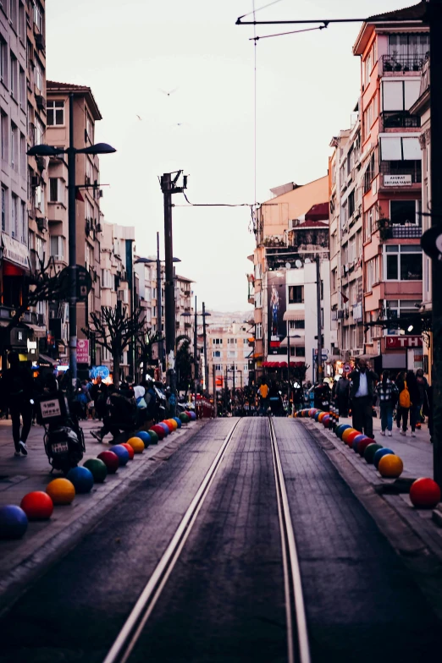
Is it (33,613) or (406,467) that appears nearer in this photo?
(33,613)

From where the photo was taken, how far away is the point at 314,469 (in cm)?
1867

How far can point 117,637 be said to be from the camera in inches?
269

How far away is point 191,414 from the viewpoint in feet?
125

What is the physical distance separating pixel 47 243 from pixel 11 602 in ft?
201

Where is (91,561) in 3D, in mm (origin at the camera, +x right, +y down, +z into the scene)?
(-1187, 2108, 9688)

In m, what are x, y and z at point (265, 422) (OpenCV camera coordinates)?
(1.53, 3.13, 36.47)

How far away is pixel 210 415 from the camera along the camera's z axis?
1738 inches

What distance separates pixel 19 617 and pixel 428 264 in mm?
34230

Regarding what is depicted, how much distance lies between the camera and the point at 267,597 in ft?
26.3

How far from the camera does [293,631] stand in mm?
6949

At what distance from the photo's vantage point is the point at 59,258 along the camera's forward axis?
68812 millimetres

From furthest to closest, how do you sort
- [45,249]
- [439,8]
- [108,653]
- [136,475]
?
[45,249] > [136,475] > [439,8] > [108,653]

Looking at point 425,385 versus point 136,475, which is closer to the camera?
point 136,475

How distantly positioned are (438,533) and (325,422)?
20.9m

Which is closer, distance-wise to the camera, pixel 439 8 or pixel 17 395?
pixel 439 8

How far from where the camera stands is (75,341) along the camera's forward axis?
27797 mm

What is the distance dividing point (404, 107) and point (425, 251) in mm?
52564

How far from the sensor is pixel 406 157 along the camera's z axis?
6119cm

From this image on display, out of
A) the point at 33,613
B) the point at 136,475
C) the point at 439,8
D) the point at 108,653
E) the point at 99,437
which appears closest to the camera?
the point at 108,653

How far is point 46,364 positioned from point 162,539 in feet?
129

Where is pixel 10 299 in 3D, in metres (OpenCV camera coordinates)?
(-8.30, -1.25, 41.84)

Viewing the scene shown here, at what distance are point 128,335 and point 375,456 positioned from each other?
37082mm
